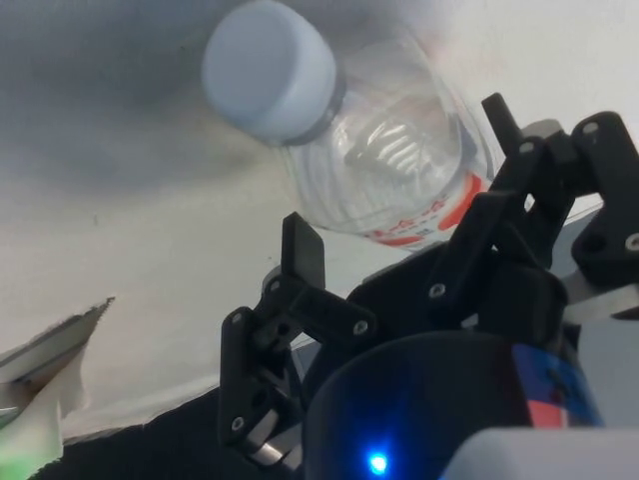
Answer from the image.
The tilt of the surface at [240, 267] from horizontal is 0 degrees.
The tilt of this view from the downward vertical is 72 degrees.
